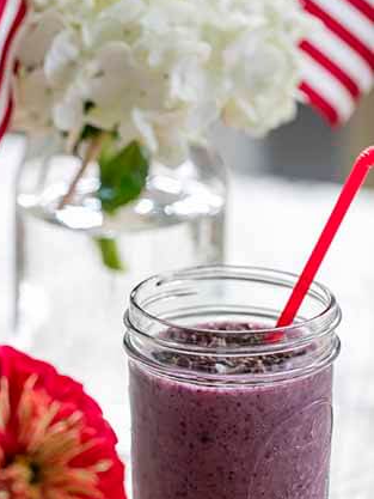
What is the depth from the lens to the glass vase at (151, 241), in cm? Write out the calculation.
Opposite edges: (32, 139), (107, 409)
Actual size across the line of sight ≈ 14.4 cm
Apparent size = √((107 − 32)² + (409 − 139)²) = 280 px
Focal length ≈ 2250 px
Depth = focal length × actual size ÷ apparent size = 2250 × 14.4 ÷ 280 = 115.7 cm
